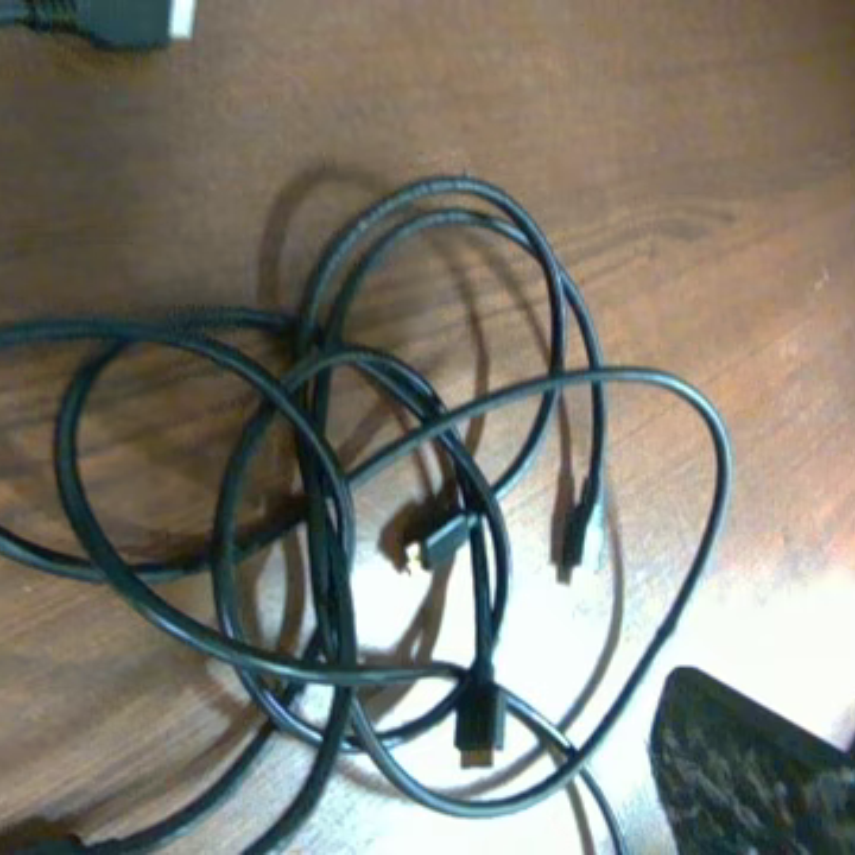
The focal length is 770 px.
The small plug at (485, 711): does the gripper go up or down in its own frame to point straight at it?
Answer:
down
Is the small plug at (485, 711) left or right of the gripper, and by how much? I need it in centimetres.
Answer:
right 5.4 centimetres
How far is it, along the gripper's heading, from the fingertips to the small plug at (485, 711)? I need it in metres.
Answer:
roughly 0.111 metres
